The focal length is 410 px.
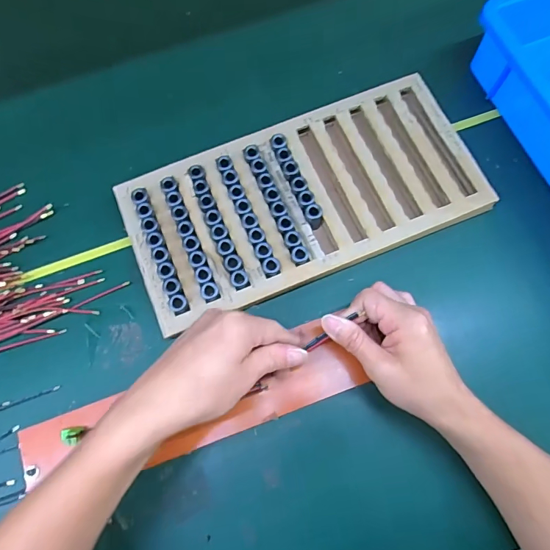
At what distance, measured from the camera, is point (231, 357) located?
0.30 metres

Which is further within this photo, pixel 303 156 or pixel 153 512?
pixel 303 156

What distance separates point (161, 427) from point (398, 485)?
241 millimetres

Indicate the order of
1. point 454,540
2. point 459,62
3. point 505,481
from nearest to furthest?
1. point 505,481
2. point 454,540
3. point 459,62

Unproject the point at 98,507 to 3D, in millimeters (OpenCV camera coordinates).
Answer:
(-114, 151, 266)

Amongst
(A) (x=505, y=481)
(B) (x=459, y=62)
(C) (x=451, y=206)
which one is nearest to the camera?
(A) (x=505, y=481)

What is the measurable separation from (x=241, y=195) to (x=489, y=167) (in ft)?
0.92

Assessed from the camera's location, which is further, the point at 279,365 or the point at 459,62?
the point at 459,62

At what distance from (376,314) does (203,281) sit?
0.539 ft

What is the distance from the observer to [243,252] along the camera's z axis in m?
0.41

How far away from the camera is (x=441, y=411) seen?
1.068 ft

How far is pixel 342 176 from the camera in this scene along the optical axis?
0.43m

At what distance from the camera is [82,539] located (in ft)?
0.88

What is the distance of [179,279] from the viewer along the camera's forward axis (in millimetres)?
408

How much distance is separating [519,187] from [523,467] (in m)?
0.29

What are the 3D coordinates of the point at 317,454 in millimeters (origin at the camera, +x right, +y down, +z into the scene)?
(41, 175, 400)

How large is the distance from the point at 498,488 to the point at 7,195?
56.4 centimetres

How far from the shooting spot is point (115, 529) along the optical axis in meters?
0.36

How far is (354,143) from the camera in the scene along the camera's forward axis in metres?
0.44

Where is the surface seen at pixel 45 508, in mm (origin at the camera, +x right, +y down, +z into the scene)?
(-142, 145, 255)

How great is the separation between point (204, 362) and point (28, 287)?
0.829 feet

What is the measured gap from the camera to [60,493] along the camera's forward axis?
0.847 ft

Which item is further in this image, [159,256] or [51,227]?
[51,227]
